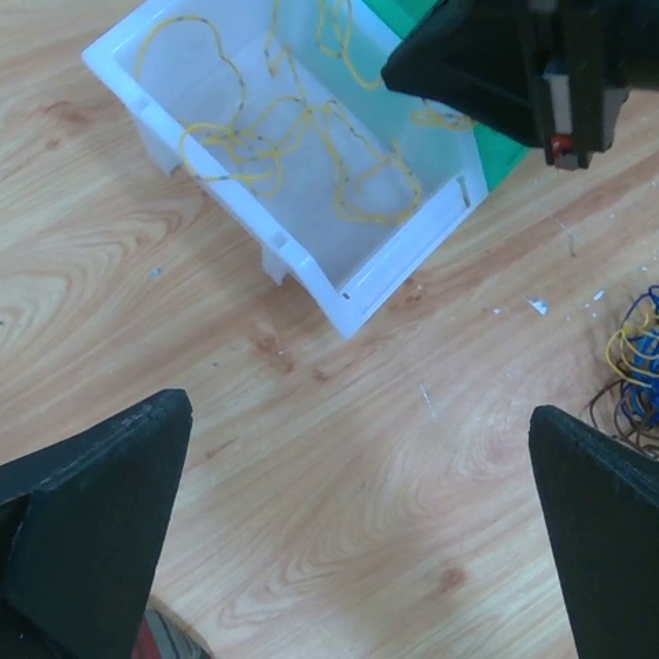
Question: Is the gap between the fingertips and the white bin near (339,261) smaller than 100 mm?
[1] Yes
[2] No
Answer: 2

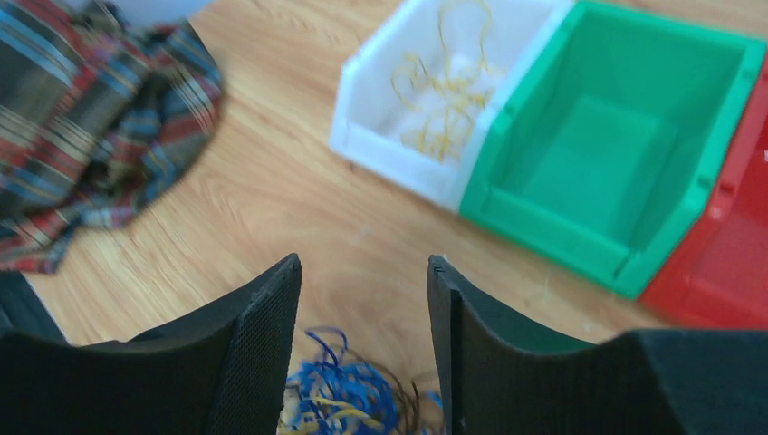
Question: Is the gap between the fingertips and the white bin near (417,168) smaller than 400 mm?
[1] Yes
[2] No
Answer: 1

